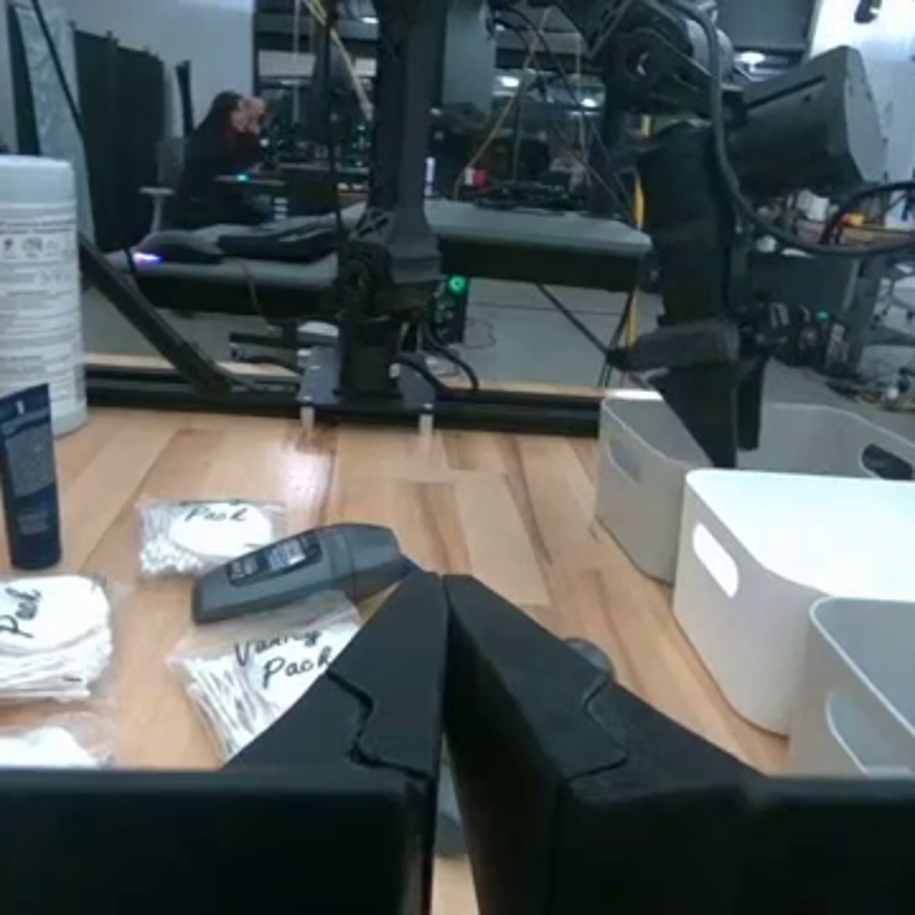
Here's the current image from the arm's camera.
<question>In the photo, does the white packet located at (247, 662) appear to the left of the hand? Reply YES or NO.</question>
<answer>YES</answer>
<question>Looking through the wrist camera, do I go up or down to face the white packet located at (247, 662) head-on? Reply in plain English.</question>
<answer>The answer is down.</answer>
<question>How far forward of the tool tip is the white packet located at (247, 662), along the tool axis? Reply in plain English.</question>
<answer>217 mm along the approach axis.</answer>
